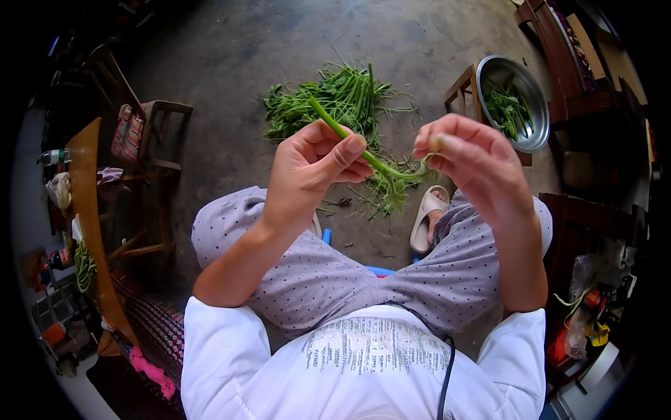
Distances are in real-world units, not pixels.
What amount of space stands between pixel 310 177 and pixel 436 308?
14.09 inches

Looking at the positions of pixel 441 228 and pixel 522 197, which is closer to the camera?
pixel 522 197

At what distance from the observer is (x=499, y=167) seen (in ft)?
0.390

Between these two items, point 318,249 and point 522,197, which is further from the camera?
point 318,249

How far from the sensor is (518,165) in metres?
0.127

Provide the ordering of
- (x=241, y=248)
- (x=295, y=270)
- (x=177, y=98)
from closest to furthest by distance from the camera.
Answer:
(x=241, y=248) → (x=295, y=270) → (x=177, y=98)

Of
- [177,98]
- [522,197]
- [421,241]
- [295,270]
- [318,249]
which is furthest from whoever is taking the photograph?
[177,98]

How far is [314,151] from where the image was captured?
0.670 ft

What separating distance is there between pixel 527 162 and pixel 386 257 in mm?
608

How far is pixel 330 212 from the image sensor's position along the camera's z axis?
30.95 inches

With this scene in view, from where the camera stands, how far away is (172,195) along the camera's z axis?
0.861 meters

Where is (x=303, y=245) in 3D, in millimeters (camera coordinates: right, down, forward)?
(-72, 71, 434)

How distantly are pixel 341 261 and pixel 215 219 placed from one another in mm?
298

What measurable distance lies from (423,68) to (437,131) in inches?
30.42

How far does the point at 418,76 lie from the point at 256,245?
0.829 meters

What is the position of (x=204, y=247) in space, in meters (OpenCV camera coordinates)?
(-0.207, 0.056, 0.282)

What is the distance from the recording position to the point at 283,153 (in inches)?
7.43

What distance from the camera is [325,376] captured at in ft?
0.621

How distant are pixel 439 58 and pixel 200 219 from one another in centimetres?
96.4

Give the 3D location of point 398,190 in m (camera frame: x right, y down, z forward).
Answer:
(0.059, -0.020, 0.205)

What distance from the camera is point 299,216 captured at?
18.6 centimetres

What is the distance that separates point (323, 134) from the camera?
0.190 m

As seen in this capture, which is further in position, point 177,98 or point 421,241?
point 177,98
